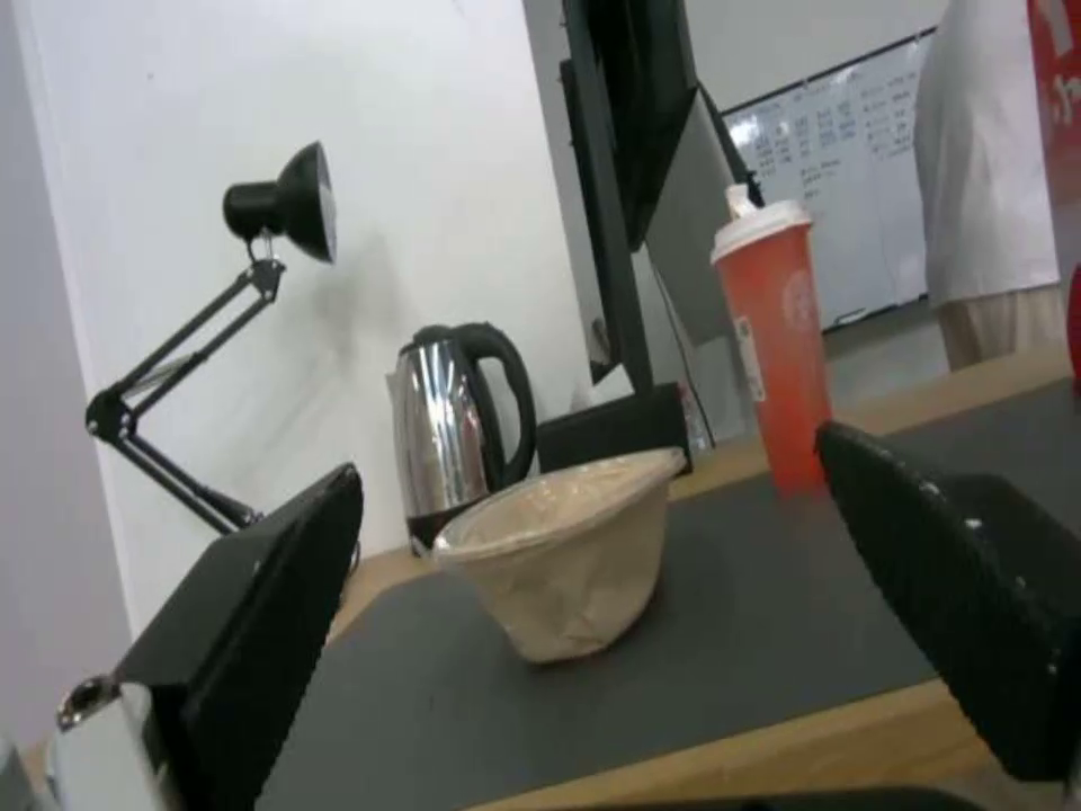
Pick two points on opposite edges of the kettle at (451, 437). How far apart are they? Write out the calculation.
Real size ≈ 19.7 cm
Edge pixels: (395, 443), (536, 429)
Apparent size = √((536 − 395)² + (443 − 429)²) = 142 px
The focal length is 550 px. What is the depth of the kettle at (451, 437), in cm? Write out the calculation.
Depth = focal length × real size / apparent size = 550 × 19.7 / 142 = 76.3 cm
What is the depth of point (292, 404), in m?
0.921
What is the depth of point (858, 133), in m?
2.495
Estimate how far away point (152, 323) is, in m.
0.931
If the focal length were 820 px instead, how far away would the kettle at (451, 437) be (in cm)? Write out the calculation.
Depth = focal length × real size / apparent size = 820 × 19.7 / 142 = 113.8 cm
